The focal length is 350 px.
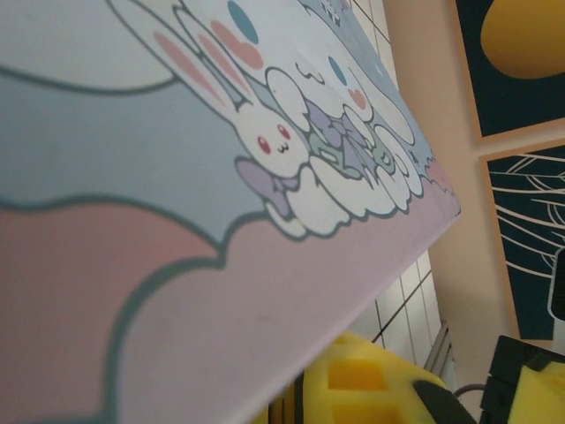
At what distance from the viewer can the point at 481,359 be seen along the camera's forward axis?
24.29 inches

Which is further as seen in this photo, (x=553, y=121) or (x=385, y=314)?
(x=553, y=121)

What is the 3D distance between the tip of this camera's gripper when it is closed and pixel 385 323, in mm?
306

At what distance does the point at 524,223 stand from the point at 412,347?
1.018 ft

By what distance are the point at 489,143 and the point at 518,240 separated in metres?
0.169

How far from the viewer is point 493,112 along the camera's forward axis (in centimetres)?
57.8

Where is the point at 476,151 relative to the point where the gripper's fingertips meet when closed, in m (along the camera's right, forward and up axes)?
(0.334, 0.501, 0.141)

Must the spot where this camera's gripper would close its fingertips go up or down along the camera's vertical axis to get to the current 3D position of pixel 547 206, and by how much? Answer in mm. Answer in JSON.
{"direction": "up", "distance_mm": 46}

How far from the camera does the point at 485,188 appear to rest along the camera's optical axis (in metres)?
0.591

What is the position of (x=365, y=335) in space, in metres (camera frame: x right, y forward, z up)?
(0.077, 0.319, -0.111)

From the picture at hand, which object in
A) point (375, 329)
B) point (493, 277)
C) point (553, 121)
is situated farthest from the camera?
point (493, 277)

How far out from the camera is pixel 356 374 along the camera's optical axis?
0.071m

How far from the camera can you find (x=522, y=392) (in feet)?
0.472

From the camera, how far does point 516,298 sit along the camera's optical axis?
0.583 meters

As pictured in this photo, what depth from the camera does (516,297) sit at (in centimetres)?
58.4

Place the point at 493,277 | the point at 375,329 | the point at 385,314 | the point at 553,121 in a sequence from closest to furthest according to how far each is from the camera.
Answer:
the point at 375,329 → the point at 385,314 → the point at 553,121 → the point at 493,277

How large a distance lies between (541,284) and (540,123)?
261mm

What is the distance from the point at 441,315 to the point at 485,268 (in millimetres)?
117

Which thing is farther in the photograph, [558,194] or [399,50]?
[399,50]

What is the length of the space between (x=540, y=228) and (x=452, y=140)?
20.1 cm

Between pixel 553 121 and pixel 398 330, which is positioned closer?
pixel 398 330

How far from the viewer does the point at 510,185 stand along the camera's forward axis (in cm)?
57.5

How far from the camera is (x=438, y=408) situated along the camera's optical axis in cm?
5.6

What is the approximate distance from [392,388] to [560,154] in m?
0.646

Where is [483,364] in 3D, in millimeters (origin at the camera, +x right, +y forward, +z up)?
(362, 617, -268)

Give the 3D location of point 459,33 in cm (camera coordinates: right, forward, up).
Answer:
(30.7, 59.4, 31.0)
